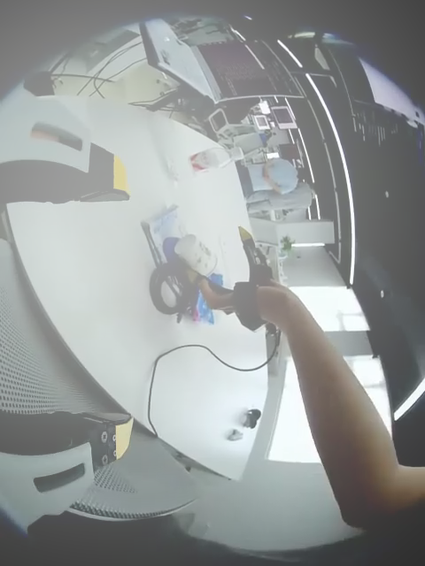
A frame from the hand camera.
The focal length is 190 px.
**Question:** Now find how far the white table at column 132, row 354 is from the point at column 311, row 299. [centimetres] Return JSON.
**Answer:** {"answer_cm": 458.2}

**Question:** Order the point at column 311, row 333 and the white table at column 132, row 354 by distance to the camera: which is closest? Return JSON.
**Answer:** {"answer": "point at column 311, row 333"}

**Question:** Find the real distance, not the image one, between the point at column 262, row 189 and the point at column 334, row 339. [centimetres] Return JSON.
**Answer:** {"answer_cm": 282.5}

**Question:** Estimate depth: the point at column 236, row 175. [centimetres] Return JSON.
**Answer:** {"answer_cm": 94.1}

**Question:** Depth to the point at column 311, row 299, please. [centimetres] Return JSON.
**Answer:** {"answer_cm": 402.9}

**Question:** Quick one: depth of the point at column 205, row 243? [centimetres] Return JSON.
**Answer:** {"answer_cm": 54.6}

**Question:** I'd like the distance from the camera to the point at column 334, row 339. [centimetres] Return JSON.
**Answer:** {"answer_cm": 281.3}

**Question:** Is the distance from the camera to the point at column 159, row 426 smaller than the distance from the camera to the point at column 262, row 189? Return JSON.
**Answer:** {"answer": true}

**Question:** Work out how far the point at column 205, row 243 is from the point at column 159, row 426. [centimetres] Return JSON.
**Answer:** {"answer_cm": 50.1}

